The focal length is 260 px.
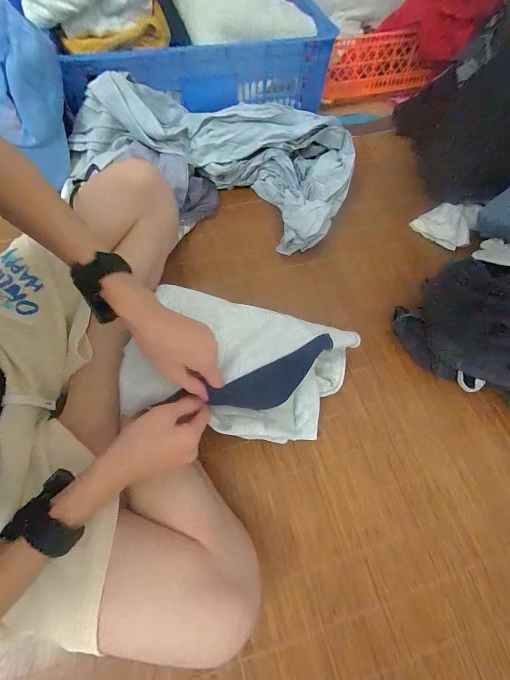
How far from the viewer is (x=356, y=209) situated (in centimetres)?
63.3

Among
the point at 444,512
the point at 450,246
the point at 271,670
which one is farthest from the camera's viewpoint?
the point at 450,246

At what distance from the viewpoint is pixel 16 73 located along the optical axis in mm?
467

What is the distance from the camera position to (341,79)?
0.750 metres

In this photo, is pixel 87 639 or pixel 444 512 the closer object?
pixel 87 639

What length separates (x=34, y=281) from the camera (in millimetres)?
372

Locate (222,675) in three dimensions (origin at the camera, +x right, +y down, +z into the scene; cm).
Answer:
(-4.2, 43.5, 34.0)

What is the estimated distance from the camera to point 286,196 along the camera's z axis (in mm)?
570

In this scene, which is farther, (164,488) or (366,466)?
(366,466)

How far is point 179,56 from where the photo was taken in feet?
1.757

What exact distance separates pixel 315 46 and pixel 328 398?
0.767m

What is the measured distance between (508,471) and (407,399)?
0.556 feet

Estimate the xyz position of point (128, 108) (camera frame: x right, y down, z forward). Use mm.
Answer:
(-243, -445, 503)

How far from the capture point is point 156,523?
328 mm

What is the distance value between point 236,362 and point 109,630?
31.2 centimetres

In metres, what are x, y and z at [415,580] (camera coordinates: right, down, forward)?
(0.232, 0.347, 0.378)

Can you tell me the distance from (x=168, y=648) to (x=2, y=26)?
919mm

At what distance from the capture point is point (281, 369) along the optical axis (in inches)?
14.90

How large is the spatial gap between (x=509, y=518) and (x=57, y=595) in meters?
0.604

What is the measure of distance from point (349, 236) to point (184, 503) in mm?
604

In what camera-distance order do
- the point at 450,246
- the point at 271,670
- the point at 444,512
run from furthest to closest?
the point at 450,246
the point at 444,512
the point at 271,670

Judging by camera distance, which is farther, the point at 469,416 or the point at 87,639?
the point at 469,416

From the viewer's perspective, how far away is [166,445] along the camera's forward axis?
0.966 feet
